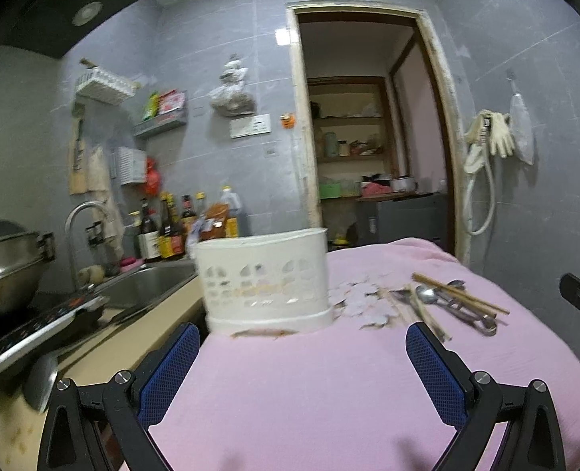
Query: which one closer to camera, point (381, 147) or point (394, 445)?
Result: Point (394, 445).
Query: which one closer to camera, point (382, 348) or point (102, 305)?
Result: Point (382, 348).
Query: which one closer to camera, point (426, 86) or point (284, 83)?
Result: Point (284, 83).
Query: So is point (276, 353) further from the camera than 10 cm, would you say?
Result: Yes.
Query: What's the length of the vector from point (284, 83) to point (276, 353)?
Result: ~104.9 cm.
